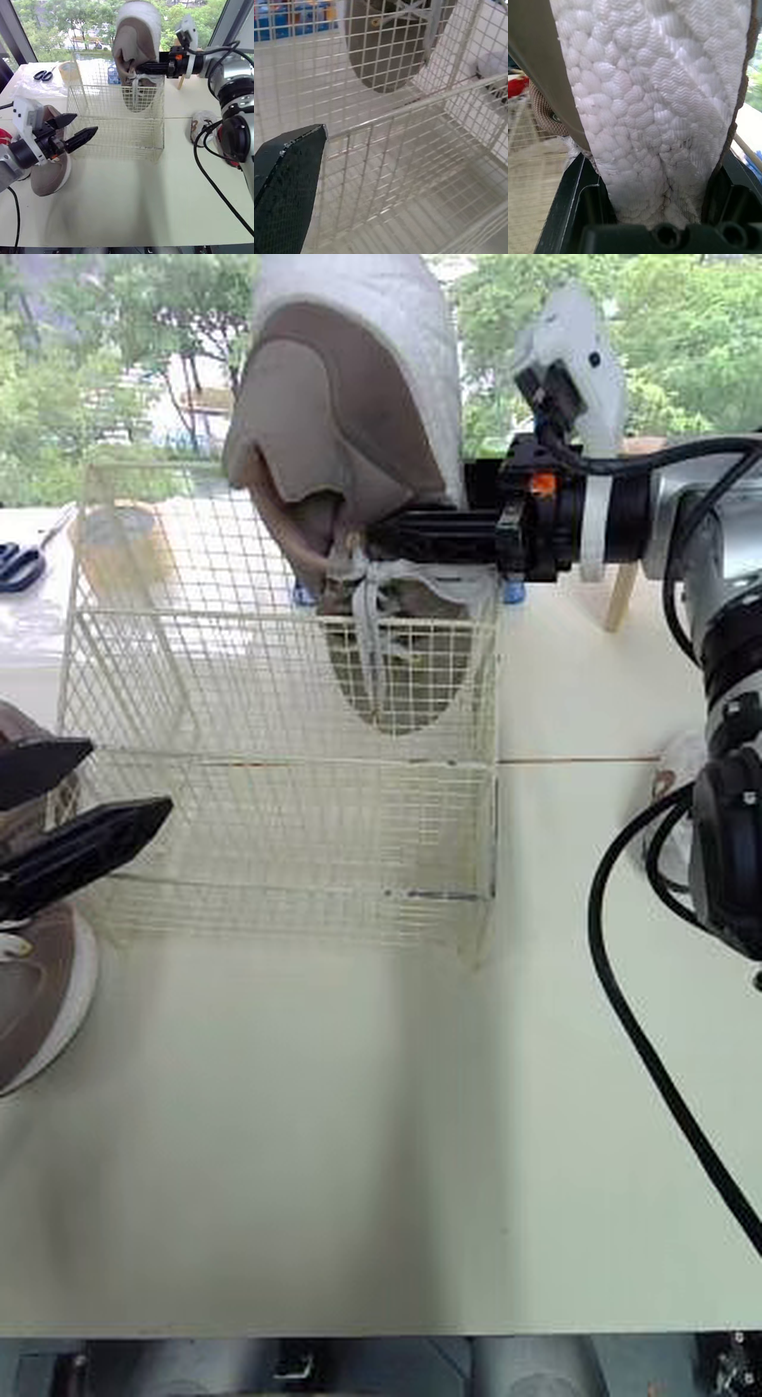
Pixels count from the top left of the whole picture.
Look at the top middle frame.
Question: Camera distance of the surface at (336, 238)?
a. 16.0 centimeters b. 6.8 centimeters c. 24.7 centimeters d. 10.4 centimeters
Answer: c.

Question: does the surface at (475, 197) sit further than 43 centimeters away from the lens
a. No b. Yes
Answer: a.

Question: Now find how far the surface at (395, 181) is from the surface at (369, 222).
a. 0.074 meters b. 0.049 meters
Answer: b.

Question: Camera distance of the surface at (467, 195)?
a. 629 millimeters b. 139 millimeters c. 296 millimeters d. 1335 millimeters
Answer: c.

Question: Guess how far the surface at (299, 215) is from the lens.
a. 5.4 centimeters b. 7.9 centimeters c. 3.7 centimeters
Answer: b.

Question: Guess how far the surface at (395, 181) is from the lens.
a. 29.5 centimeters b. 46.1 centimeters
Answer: a.

